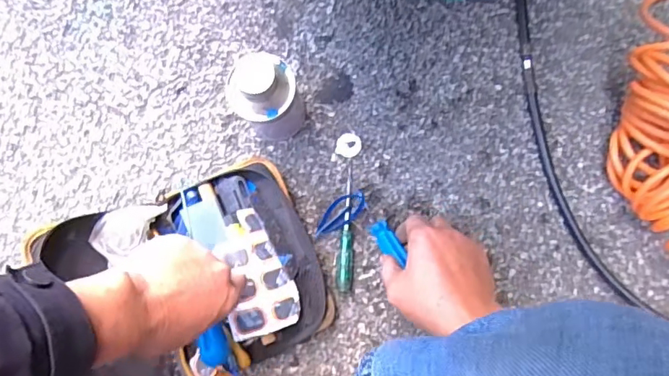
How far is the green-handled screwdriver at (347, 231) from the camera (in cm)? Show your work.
Edges: (350, 159), (343, 293)
Actual size parallel to the image plane ~ 14.5 cm
Size in the image = sqrt((350 - 343)**2 + (293 - 159)**2) = 134 px
Focal length ~ 490 px
Distance = focal length * actual size / size in the image = 490 * 14.5 / 134 = 53.0 cm
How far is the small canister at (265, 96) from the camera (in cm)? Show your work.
Edges: (265, 51), (265, 139)
Actual size parallel to the image plane ~ 8.8 cm
Size in the image = 139 - 51 = 88 px
Distance = focal length * actual size / size in the image = 490 * 8.8 / 88 = 49.0 cm
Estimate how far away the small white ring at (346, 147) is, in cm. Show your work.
Edges: (335, 145), (362, 145)
Actual size parallel to the image plane ~ 3.0 cm
Size in the image = 362 - 335 = 27 px
Distance = focal length * actual size / size in the image = 490 * 3.0 / 27 = 54.4 cm
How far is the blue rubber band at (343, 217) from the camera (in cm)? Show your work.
Edges: (315, 232), (365, 200)
Actual size parallel to the image plane ~ 6.5 cm
Size in the image = sqrt((365 - 315)**2 + (232 - 200)**2) = 59 px
Distance = focal length * actual size / size in the image = 490 * 6.5 / 59 = 54.0 cm
